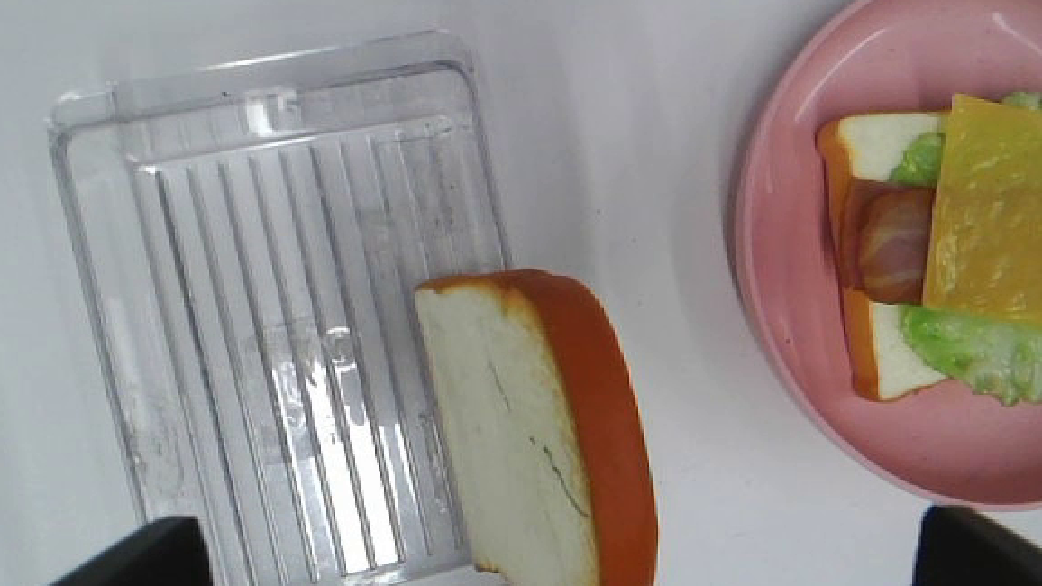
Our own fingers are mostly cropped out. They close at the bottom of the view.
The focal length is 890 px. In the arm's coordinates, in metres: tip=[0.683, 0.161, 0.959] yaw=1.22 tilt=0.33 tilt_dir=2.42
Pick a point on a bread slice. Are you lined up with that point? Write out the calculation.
Bread slice: at (527, 370)
Spot straight below the gripper: (492, 420)
Offset right in the picture ≈ 0.006 m
Offset up in the picture ≈ 0.017 m
Picture right, in the arm's axes = (cos(yaw), sin(yaw)) = (cos(1.22), sin(1.22)) = (0.344, 0.939)
Picture up, in the arm's axes = (-sin(yaw), cos(yaw)) = (-0.939, 0.344)
Move = offset right × picture right + offset up × picture up = 0.006 × (0.344, 0.939) + 0.017 × (-0.939, 0.344) = (-0.014, 0.011) m
New position = tip + move = (0.683, 0.161) + (-0.014, 0.011) = (0.669, 0.172) m
Distance to move = √((-0.014)² + 0.011²) = 0.018 m
Lined up (within 0.02 m)? 0.018 < 0.02, so yes
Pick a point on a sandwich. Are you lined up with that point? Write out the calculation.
Sandwich: at (985, 217)
Spot straight below the gripper: (492, 420)
Offset right in the picture ≈ 0.185 m
Offset up in the picture ≈ 0.069 m
Picture right, in the arm's axes = (cos(yaw), sin(yaw)) = (cos(1.22), sin(1.22)) = (0.344, 0.939)
Picture up, in the arm's axes = (-sin(yaw), cos(yaw)) = (-0.939, 0.344)
Move = offset right × picture right + offset up × picture up = 0.185 × (0.344, 0.939) + 0.069 × (-0.939, 0.344) = (-0.001, 0.197) m
New position = tip + move = (0.683, 0.161) + (-0.001, 0.197) = (0.682, 0.358) m
Distance to move = √((-0.001)² + 0.197²) = 0.197 m
Lined up (within 0.02 m)? 0.197 ≥ 0.02, so no
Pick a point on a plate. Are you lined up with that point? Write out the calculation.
Plate: at (981, 27)
Spot straight below the gripper: (492, 420)
Offset right in the picture ≈ 0.199 m
Offset up in the picture ≈ 0.146 m
Picture right, in the arm's axes = (cos(yaw), sin(yaw)) = (cos(1.22), sin(1.22)) = (0.344, 0.939)
Picture up, in the arm's axes = (-sin(yaw), cos(yaw)) = (-0.939, 0.344)
Move = offset right × picture right + offset up × picture up = 0.199 × (0.344, 0.939) + 0.146 × (-0.939, 0.344) = (-0.069, 0.237) m
New position = tip + move = (0.683, 0.161) + (-0.069, 0.237) = (0.614, 0.398) m
Distance to move = √((-0.069)² + 0.237²) = 0.247 m
Lined up (within 0.02 m)? 0.247 ≥ 0.02, so no
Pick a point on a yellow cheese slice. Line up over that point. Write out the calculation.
Yellow cheese slice: at (1037, 226)
Spot straight below the gripper: (492, 420)
Offset right in the picture ≈ 0.206 m
Offset up in the picture ≈ 0.066 m
Picture right, in the arm's axes = (cos(yaw), sin(yaw)) = (cos(1.22), sin(1.22)) = (0.344, 0.939)
Picture up, in the arm's axes = (-sin(yaw), cos(yaw)) = (-0.939, 0.344)
Move = offset right × picture right + offset up × picture up = 0.206 × (0.344, 0.939) + 0.066 × (-0.939, 0.344) = (0.009, 0.216) m
New position = tip + move = (0.683, 0.161) + (0.009, 0.216) = (0.692, 0.377) m
Distance to move = √(0.009² + 0.216²) = 0.216 m
Lined up already (within 0.02 m)? 0.216 ≥ 0.02, so no
